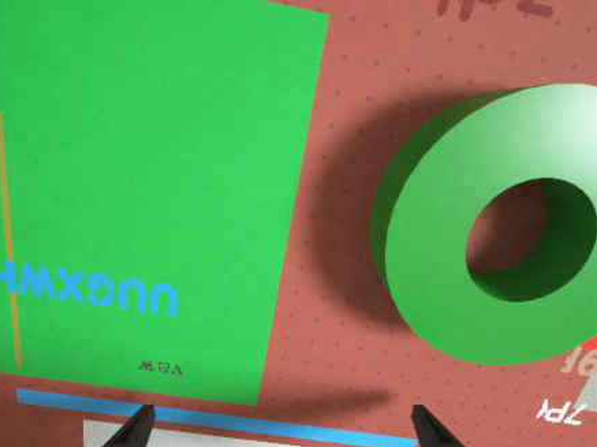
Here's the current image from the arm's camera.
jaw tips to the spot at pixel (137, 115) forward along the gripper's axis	1.1 cm
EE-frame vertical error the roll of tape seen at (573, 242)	5.9 cm up
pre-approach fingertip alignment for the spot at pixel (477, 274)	5.9 cm right and 4.5 cm up
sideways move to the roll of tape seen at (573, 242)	7.6 cm right
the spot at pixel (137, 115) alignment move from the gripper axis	3.8 cm left and 9.0 cm up
